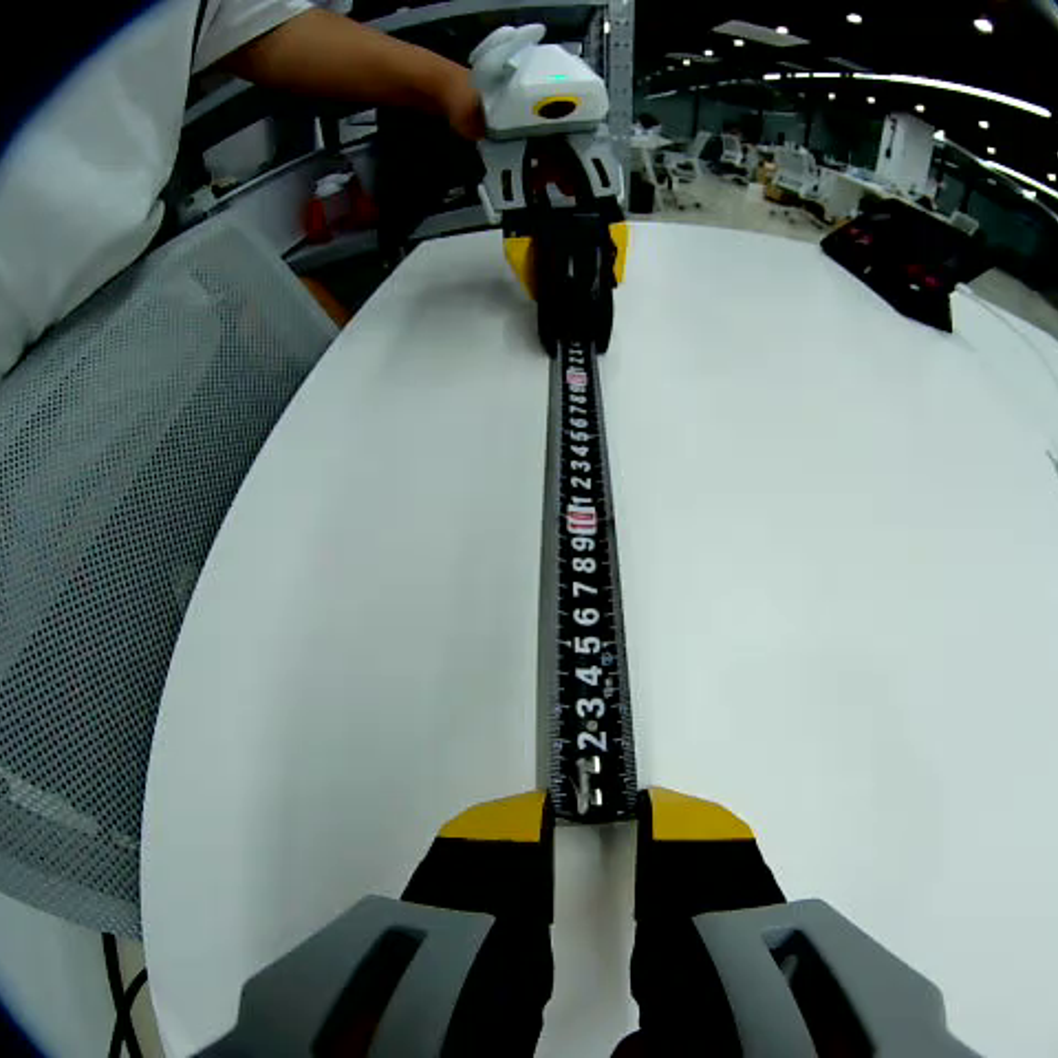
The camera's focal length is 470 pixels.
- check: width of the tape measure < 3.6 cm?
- yep
